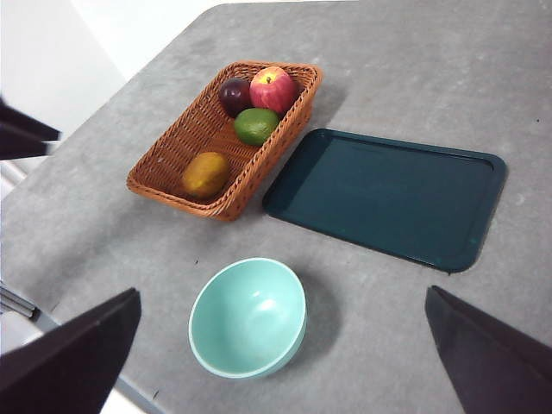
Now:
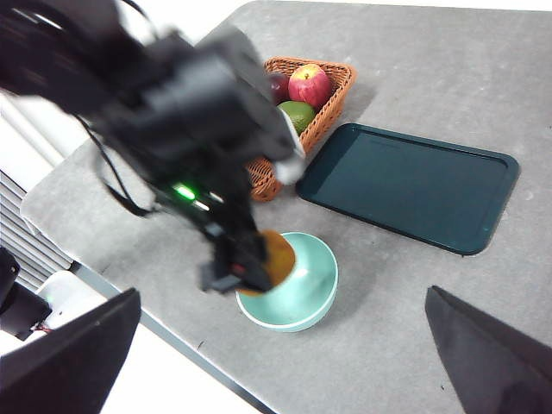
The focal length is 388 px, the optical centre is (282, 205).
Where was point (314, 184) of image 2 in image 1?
[283, 198]
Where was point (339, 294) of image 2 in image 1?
[311, 327]
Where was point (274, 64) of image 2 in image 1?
[236, 69]
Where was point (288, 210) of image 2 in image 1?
[254, 230]
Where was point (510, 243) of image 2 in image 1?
[502, 256]
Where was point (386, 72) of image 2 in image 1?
[357, 71]
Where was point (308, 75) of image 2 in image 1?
[270, 79]
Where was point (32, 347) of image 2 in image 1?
on the gripper
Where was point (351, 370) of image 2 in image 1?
out of view
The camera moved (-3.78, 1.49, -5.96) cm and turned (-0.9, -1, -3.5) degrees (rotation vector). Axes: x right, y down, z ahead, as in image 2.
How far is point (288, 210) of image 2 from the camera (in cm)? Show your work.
Match in image 1: (254, 230)
Lens distortion: small
Without the rotation = (254, 230) rotated by (0.9, 1, 3.5) degrees = (260, 222)
Shift in x = 260 - 288 = -28 px
Pixels from centre = 260 - 282 = -22 px
Depth = (focal length * move right - pixels from centre * move ahead) / shift = (388 * (-3.78) - (-22) * (-5.96)) / (-28) = (-1466.64 - 131.12) / (-28) = -1597.76 / (-28) = 57.1 cm
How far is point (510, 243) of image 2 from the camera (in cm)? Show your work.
Match in image 1: (502, 256)
Lens distortion: small
Without the rotation = (502, 256) rotated by (0.9, 1, 3.5) degrees = (507, 264)
Shift in y = 264 - 243 = 21 px
Pixels from centre = 264 - 205 = 59 px
Depth = (focal length * move down - pixels from centre * move ahead) / shift = (388 * 1.49 - 59 * (-5.96)) / 21 = (578.12 - (-351.64)) / 21 = 929.76 / 21 = 44.3 cm
